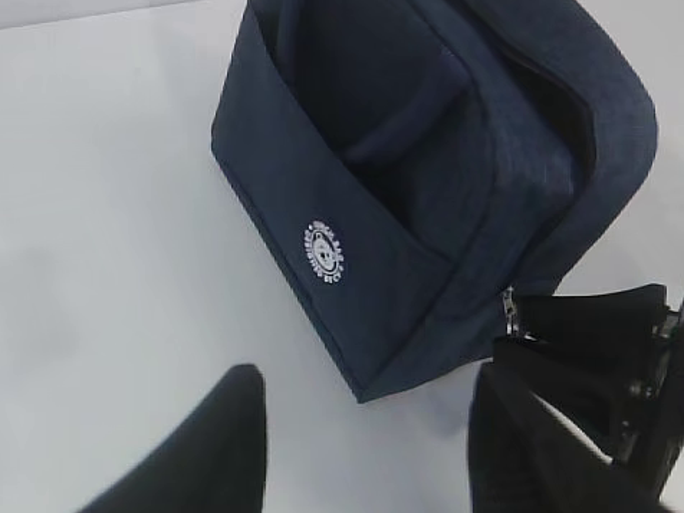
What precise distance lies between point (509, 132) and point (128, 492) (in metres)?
0.217

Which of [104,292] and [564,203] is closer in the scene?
[564,203]

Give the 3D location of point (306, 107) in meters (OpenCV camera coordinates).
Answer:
(-0.017, -0.073, 0.345)

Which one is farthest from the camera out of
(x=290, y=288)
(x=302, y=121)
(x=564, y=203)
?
(x=290, y=288)

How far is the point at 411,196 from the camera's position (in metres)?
0.311

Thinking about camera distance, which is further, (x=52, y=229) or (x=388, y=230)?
(x=52, y=229)

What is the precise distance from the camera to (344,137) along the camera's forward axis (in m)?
0.333

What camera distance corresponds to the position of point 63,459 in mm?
348

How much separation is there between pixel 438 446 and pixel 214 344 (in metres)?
0.136

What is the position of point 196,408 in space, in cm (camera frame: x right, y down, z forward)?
(-7.6, 7.9, 37.4)

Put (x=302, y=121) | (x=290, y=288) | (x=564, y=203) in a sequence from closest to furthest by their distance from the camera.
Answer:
(x=564, y=203) → (x=302, y=121) → (x=290, y=288)

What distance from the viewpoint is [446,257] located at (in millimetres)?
312

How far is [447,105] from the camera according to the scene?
0.285 meters

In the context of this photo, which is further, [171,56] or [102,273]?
[171,56]

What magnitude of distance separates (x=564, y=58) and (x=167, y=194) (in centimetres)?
25.6

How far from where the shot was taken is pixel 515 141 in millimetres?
266

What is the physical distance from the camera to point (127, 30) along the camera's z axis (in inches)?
20.23

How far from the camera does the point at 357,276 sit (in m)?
0.360

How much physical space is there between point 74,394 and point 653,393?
27.1cm

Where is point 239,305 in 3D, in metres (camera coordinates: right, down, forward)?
(-0.060, 0.028, 0.413)

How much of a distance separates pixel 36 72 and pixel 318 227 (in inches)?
9.51

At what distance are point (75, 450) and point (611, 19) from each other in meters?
0.589

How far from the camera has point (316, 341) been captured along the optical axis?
41.1 centimetres
